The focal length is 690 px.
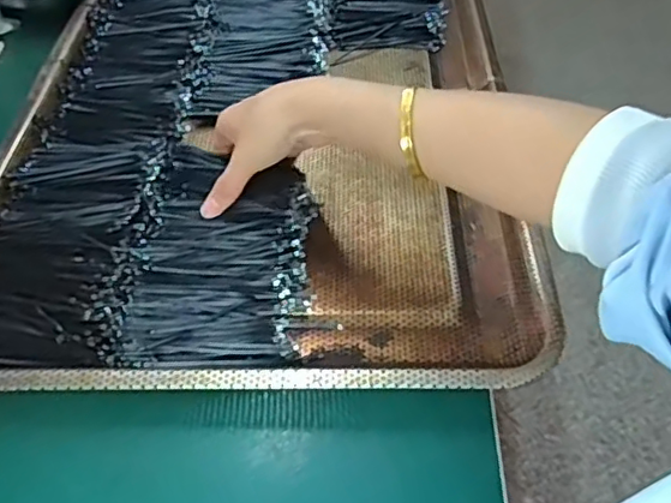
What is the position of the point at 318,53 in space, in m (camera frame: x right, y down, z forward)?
(-0.015, -0.178, 0.609)

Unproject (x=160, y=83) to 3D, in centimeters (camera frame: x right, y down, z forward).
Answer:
(-15.0, -14.5, 58.8)

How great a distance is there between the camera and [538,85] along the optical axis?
192.6 centimetres

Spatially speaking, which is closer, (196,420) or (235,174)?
(196,420)

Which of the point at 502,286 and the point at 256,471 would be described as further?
the point at 502,286

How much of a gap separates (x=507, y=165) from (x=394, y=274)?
0.437ft

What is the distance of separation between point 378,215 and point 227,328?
14.1 cm

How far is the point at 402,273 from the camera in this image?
0.46m

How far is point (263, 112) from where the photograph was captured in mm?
432

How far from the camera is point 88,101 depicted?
0.57m

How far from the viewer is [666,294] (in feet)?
0.90

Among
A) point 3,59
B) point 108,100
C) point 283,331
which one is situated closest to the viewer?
point 283,331

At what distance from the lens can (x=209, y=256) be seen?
0.46 m

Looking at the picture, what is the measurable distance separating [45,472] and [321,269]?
19.5 cm

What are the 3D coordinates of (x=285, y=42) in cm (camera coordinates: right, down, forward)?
(-4.6, -19.1, 61.9)

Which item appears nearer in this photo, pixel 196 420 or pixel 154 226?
pixel 196 420

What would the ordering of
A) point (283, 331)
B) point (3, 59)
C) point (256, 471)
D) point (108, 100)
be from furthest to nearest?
point (3, 59) → point (108, 100) → point (283, 331) → point (256, 471)

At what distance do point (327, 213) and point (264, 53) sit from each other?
0.19m

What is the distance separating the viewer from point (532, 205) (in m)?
0.36

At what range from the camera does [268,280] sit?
0.44 m

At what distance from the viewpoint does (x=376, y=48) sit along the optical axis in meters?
0.63

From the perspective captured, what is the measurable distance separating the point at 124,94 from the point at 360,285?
275mm

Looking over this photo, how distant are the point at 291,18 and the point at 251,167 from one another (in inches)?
10.26
